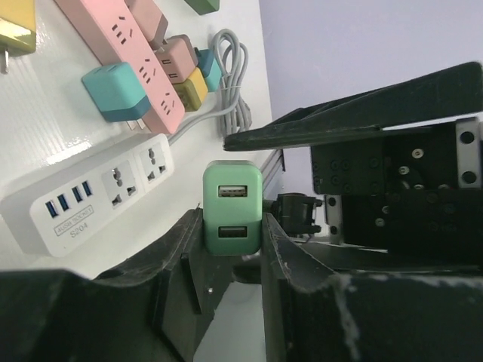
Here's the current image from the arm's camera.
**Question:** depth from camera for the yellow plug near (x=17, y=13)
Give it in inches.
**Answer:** About 7.2 inches.

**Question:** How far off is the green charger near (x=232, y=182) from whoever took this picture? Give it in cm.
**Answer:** About 12.5 centimeters.

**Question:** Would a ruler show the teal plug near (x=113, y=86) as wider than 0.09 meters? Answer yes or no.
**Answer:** No.

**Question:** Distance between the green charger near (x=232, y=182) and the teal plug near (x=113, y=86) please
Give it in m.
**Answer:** About 0.180 meters.

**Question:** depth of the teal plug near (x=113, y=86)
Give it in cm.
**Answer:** About 24.6 centimeters.

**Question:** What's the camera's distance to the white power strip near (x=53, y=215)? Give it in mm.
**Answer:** About 204 millimeters.

